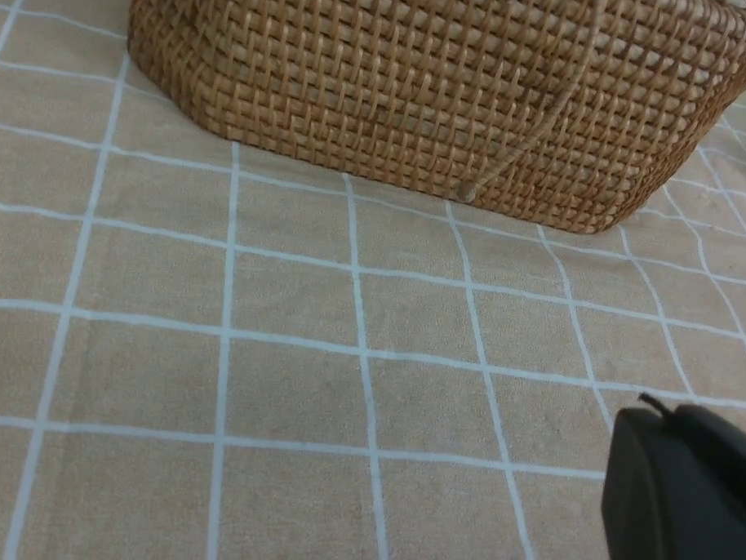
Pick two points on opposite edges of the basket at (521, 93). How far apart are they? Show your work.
Physical span ≈ 23.1 cm
Edge pixels: (175, 102), (730, 102)
Span in pixels = 730 - 175 = 555 px
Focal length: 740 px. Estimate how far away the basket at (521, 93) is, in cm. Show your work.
Distance from the camera = focal length × physical span / span in pixels = 740 × 23.1 / 555 = 30.8 cm
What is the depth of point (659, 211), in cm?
41.5
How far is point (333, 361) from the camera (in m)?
0.255
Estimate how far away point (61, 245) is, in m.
0.247
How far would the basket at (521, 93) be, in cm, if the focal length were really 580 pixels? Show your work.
Distance from the camera = focal length × physical span / span in pixels = 580 × 23.1 / 555 = 24.1 cm
